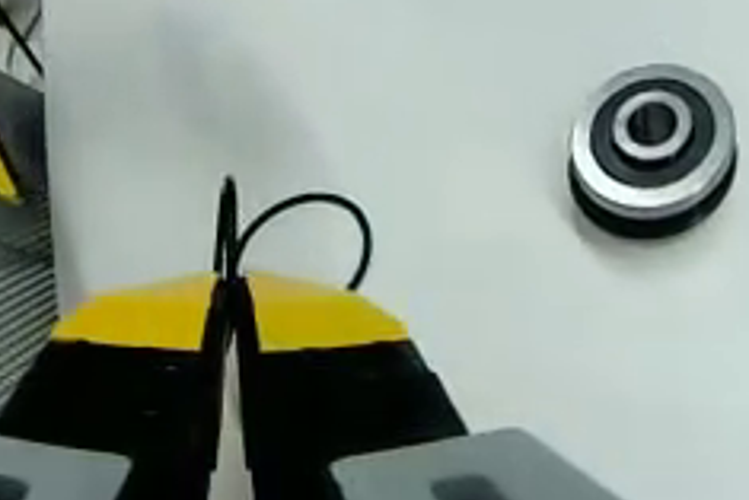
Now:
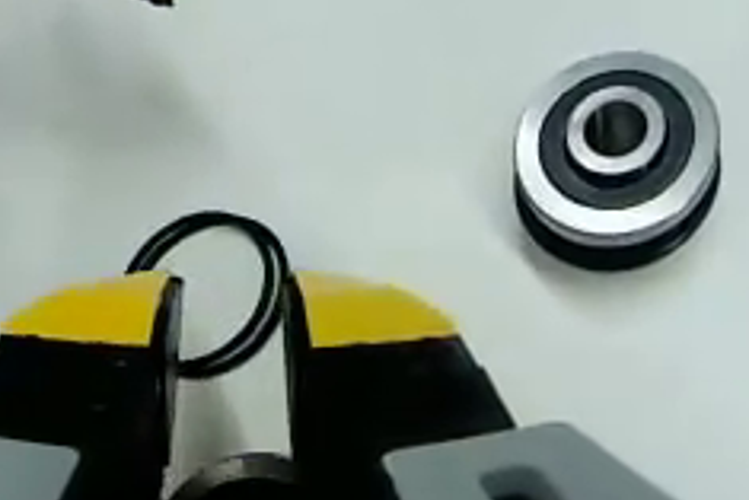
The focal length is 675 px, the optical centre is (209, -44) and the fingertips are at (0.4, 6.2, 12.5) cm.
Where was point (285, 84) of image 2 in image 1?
[369, 76]
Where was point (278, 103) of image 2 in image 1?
[363, 93]
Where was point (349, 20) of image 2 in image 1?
[426, 24]
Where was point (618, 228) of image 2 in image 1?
[651, 203]
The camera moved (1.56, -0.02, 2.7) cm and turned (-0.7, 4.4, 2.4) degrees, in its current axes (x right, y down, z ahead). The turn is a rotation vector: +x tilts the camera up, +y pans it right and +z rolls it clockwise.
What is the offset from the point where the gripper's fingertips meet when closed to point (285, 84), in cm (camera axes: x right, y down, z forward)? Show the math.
Match in image 1: (369, 76)
Lens distortion: too large to triangulate
Depth by eye ≈ 19.0 cm
Right of the camera = (x − centre x) × depth / focal length = (285 − 209) × 19.0 / 675 = 2.1 cm
Down from the camera = (y − centre y) × depth / focal length = (84 − (-44)) × 19.0 / 675 = 3.6 cm
Offset = (right, down, depth) − fingertips = (2.1, 3.6, 19.0) − (0.4, 6.2, 12.5) = (1.7, -2.6, 6.5) cm
Between the fingers? no
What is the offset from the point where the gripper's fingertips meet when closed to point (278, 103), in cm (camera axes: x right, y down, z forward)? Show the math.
Match in image 1: (363, 93)
Lens distortion: too large to triangulate
Depth by eye ≈ 18.5 cm
Right of the camera = (x − centre x) × depth / focal length = (278 − 209) × 18.5 / 675 = 1.9 cm
Down from the camera = (y − centre y) × depth / focal length = (103 − (-44)) × 18.5 / 675 = 4.0 cm
Offset = (right, down, depth) − fingertips = (1.9, 4.0, 18.5) − (0.4, 6.2, 12.5) = (1.5, -2.2, 6.0) cm
Between the fingers? no
